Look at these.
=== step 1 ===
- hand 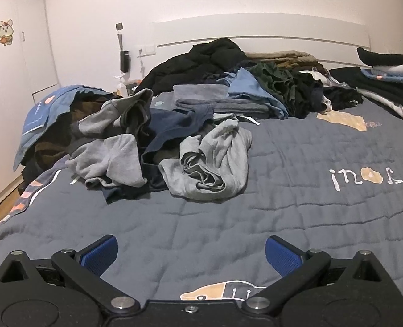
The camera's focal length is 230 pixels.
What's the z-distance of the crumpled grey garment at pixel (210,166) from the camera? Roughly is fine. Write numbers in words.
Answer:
Forty-four centimetres
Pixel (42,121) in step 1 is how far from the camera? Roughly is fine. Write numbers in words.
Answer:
Eighty centimetres
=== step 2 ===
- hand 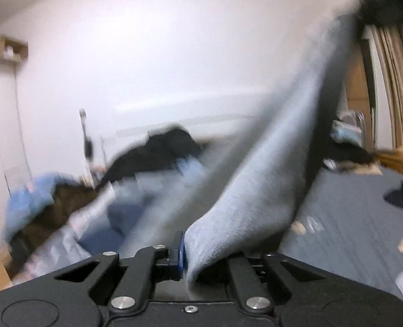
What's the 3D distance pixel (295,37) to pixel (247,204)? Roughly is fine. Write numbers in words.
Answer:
Two hundred forty-four centimetres
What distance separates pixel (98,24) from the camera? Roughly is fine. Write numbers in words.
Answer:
One hundred eighty-four centimetres
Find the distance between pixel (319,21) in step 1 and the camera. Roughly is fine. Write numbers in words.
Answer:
One hundred thirty-five centimetres
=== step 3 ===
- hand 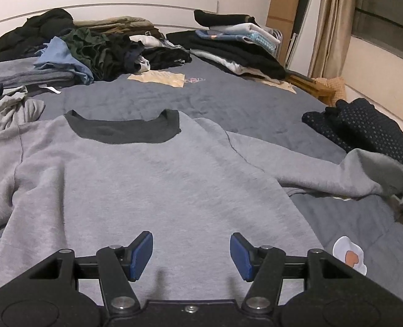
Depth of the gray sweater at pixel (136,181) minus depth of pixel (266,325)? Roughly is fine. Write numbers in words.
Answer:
Twenty-six centimetres
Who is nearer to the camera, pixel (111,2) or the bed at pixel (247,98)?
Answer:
The bed at pixel (247,98)
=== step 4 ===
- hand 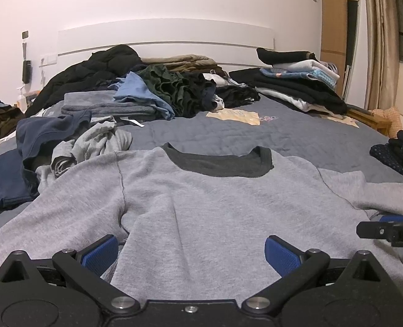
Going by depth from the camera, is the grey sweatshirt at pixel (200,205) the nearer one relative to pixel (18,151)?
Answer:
Yes
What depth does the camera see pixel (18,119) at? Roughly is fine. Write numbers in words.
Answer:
Ninety-one centimetres
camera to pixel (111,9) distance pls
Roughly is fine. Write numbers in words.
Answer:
One hundred thirty-eight centimetres
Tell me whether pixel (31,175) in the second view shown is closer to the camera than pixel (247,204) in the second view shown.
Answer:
No
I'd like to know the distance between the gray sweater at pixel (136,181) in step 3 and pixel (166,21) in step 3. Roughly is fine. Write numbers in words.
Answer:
One hundred sixty-six centimetres
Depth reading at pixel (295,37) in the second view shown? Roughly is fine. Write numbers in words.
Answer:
One hundred ninety-three centimetres
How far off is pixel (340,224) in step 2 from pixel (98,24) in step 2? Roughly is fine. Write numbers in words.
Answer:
Two hundred forty-nine centimetres
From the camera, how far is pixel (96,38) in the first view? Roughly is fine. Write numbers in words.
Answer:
One hundred seventy-two centimetres
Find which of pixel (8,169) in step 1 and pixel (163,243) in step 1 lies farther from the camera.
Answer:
Pixel (8,169) in step 1
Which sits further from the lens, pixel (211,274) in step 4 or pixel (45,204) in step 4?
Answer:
Pixel (45,204) in step 4
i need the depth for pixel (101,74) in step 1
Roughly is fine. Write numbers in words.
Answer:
One hundred eighty-eight centimetres
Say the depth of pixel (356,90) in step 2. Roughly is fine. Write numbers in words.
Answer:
One hundred eighty centimetres
